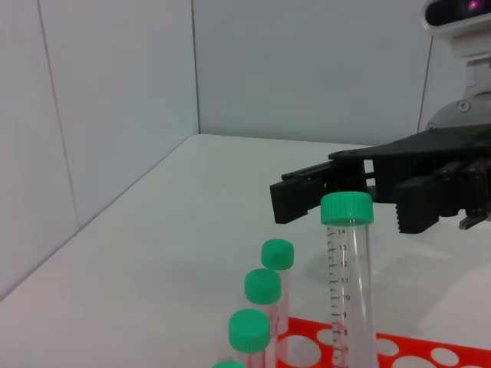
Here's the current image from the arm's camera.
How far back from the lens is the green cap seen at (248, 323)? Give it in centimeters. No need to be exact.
23 cm.

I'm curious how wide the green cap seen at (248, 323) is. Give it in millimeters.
20 mm.

